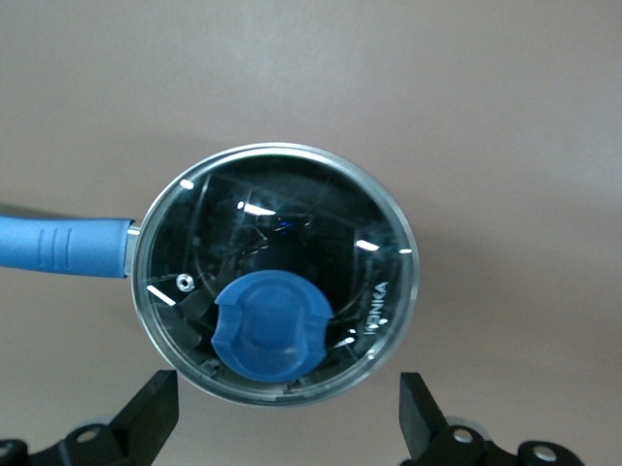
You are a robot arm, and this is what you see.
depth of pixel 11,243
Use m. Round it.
Depth: 0.21 m.
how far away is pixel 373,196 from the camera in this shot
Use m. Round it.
Estimated at 0.22 m.
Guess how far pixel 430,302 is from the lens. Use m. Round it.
Around 0.34 m.
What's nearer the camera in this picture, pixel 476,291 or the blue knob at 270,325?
The blue knob at 270,325, by the look of it.
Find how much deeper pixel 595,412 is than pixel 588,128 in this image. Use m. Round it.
Close to 0.08 m.
